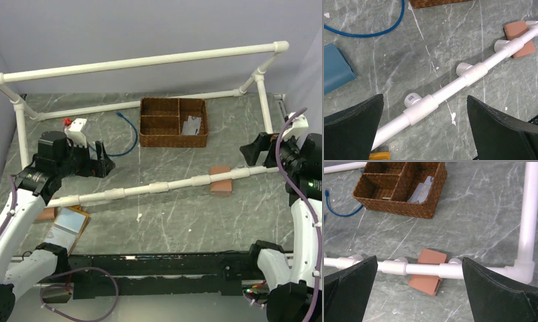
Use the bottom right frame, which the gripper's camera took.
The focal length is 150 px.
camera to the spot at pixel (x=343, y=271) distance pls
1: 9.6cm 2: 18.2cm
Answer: 1
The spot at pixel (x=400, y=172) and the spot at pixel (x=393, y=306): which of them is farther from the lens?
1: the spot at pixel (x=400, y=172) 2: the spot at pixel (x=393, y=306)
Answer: 1
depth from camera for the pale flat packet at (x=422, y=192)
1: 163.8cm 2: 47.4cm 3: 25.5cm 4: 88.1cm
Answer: 2
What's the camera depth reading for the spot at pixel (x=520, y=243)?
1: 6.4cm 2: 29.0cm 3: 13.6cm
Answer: 2
